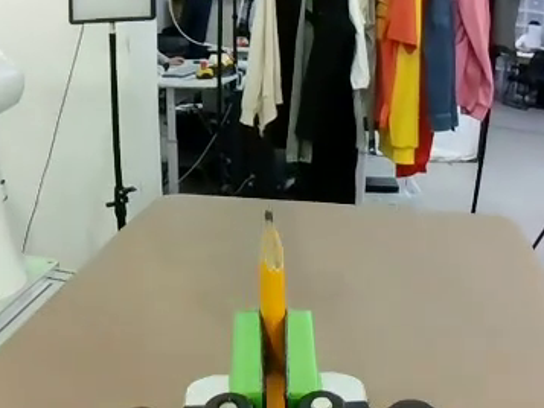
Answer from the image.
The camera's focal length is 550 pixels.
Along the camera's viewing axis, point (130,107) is 180.9 centimeters out.
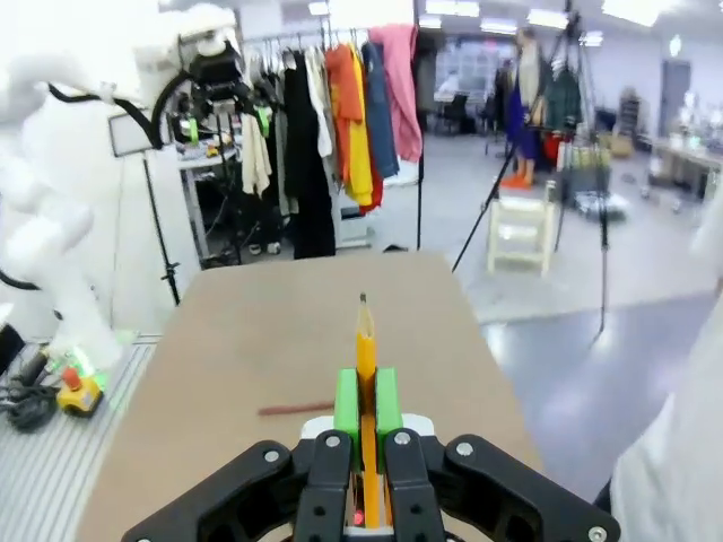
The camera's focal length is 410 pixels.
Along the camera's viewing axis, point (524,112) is 388.6 centimeters out.
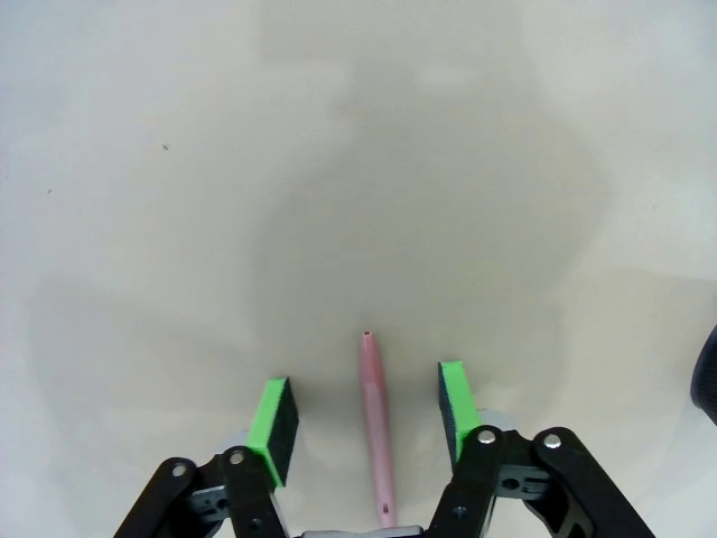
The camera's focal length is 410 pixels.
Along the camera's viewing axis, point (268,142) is 11.7 centimeters out.
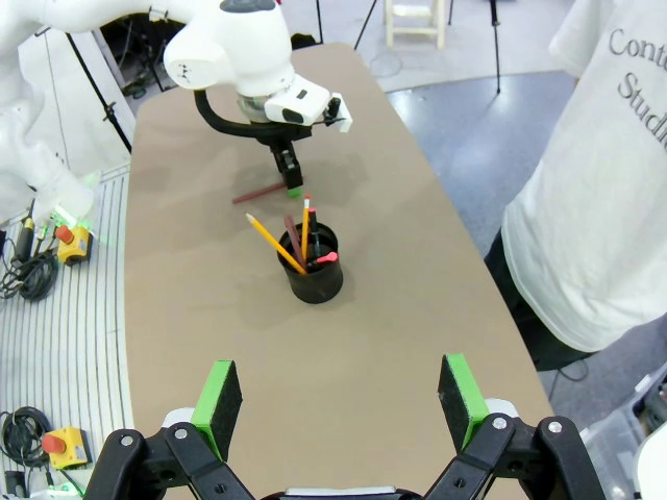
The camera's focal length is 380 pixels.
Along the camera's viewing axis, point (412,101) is 218.3 centimeters out.
